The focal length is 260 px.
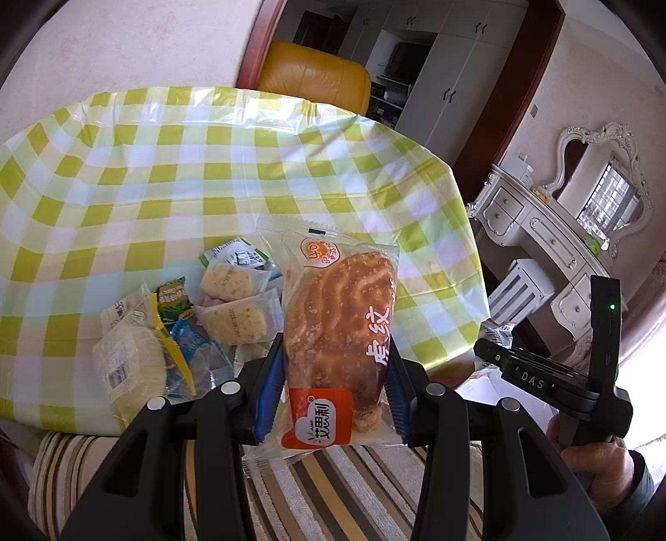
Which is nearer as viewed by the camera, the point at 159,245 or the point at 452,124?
the point at 159,245

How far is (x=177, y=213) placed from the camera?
0.337m

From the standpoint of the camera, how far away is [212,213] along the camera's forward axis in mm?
363

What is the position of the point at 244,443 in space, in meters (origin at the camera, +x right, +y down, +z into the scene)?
(-0.026, 0.049, 0.061)

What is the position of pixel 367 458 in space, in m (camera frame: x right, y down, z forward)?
(0.025, 0.138, 0.159)

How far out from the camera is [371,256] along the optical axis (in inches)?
4.93

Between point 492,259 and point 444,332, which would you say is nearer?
point 444,332

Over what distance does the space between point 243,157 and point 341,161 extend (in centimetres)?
22.0

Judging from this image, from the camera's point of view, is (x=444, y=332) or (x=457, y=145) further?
(x=457, y=145)

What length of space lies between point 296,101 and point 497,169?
4.182ft

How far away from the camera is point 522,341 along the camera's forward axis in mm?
1454

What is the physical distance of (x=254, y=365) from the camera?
0.300 ft

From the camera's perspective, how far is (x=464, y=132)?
152.8 centimetres

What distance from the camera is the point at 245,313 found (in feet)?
0.719

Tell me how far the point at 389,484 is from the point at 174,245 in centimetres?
35.6

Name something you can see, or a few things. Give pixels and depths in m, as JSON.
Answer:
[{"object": "checked tablecloth", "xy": [166, 174], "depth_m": 0.382}]

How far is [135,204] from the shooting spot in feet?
1.039

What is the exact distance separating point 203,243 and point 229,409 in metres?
0.300
